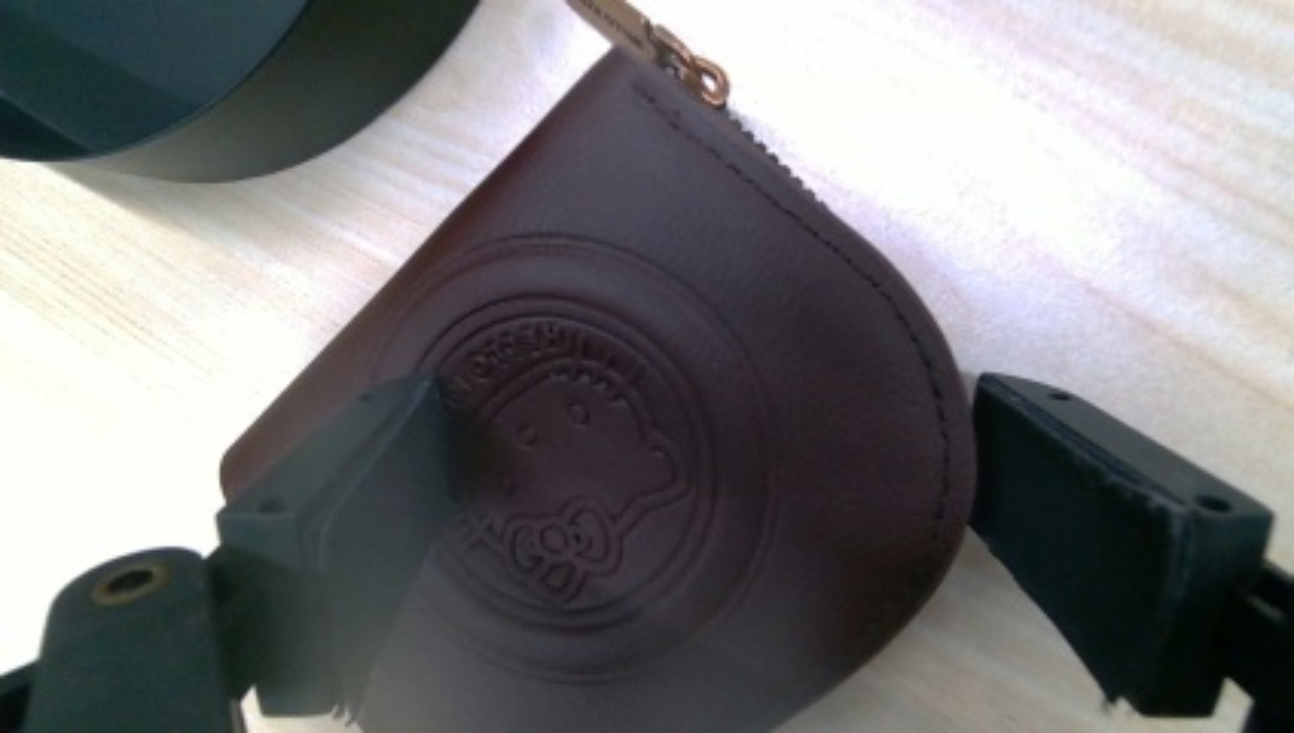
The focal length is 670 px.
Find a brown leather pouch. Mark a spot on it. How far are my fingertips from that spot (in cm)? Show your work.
Where the fingertips would meet: at (698, 404), depth: about 11.2 cm
Brown leather pouch: at (682, 346), depth: about 8.6 cm
Forward = object depth - fingertip depth = 8.6 - 11.2 = -2.6 cm
Right of the fingertips: about -0.4 cm
Down from the fingertips: about -0.9 cm
Distance = sqrt(forward^2 + right^2 + down^2) = sqrt((-2.6)^2 + (-0.4)^2 + (-0.9)^2) = 2.8 cm
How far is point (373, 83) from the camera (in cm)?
11.2
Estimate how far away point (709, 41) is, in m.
0.106
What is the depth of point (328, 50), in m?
0.099
